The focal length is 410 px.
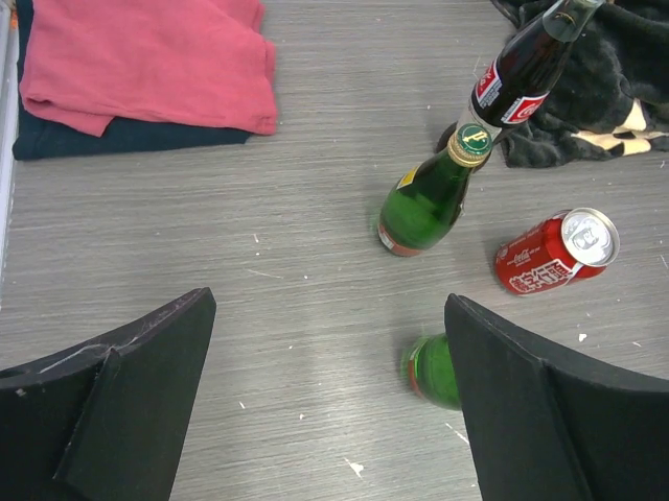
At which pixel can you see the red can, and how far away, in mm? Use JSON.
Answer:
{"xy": [554, 251], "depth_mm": 355}

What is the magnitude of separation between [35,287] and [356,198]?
0.337 metres

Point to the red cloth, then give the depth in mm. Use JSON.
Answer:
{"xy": [146, 57], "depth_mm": 436}

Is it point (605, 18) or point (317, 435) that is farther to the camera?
point (605, 18)

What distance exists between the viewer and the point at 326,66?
51.1 cm

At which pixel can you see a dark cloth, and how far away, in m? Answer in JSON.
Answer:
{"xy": [125, 136], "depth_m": 0.426}

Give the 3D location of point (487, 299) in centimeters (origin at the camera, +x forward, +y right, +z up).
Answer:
(44.5, 16.6, -5.1)

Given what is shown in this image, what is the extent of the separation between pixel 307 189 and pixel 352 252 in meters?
0.087

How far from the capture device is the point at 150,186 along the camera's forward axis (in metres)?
0.438

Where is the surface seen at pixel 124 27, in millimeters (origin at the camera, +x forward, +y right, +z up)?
(444, -230, 247)

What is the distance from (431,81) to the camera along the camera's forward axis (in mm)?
523

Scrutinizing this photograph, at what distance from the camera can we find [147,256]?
1.363 feet

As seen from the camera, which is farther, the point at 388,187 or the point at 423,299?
the point at 388,187

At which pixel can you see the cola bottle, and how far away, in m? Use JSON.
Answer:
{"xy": [517, 84], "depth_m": 0.344}

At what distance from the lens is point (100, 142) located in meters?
0.424

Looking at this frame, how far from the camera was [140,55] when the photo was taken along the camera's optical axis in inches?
17.16

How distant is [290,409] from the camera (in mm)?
389

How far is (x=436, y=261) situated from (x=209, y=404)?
273 mm

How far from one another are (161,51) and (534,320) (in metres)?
0.499

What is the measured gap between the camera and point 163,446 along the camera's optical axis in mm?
106
